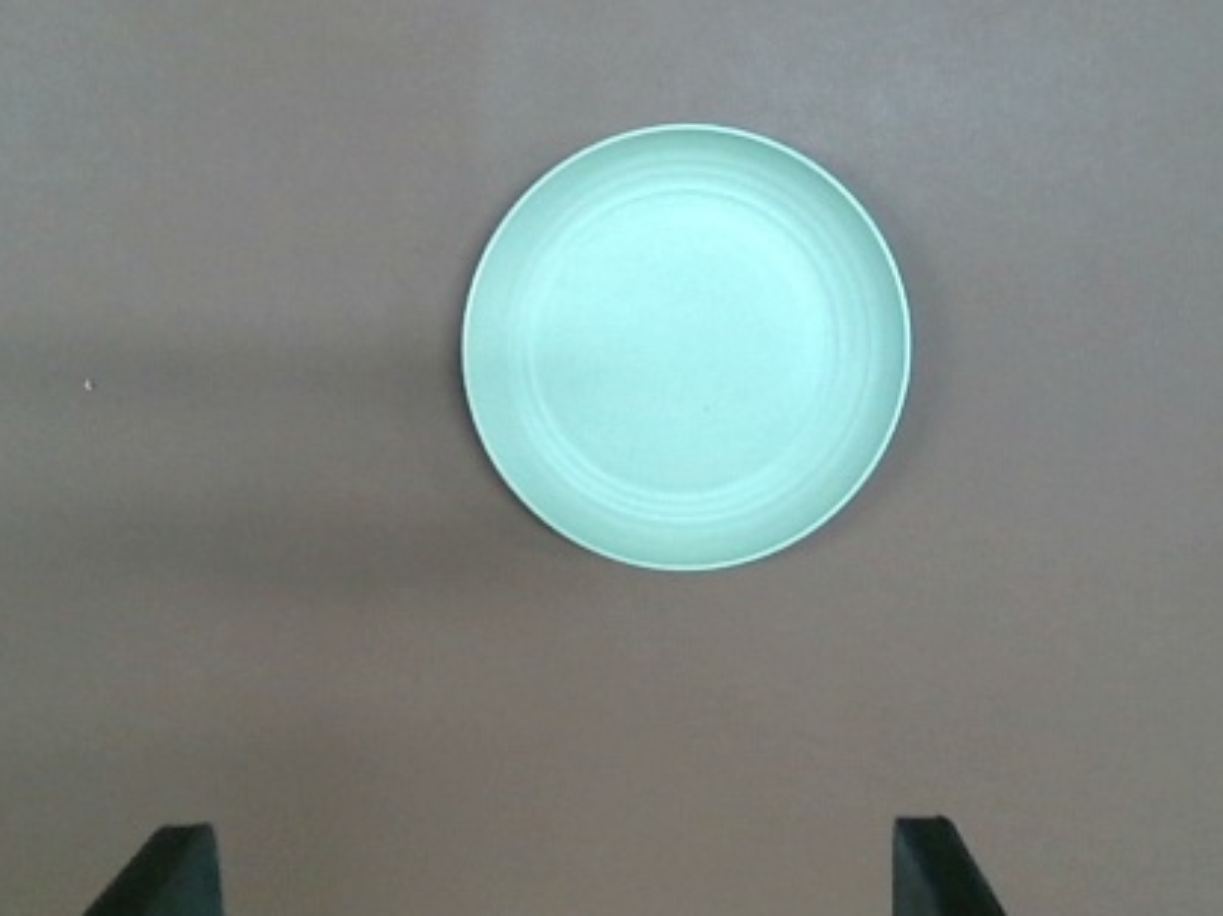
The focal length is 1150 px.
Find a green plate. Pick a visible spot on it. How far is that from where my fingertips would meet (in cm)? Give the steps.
Where the fingertips would meet: at (558, 840), depth ≈ 16.4 cm
Green plate: at (689, 308), depth ≈ 58.4 cm
Ahead = object depth − fingertip depth = 58.4 − 16.4 = 42.0 cm
Right of the fingertips ≈ 3.9 cm
Down from the fingertips ≈ -11.9 cm
Distance = √(ahead² + right² + down²) = √(42.0² + 3.9² + (-11.9)²) = 43.8 cm
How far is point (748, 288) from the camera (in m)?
0.58
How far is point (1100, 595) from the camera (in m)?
0.61
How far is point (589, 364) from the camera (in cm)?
58.8
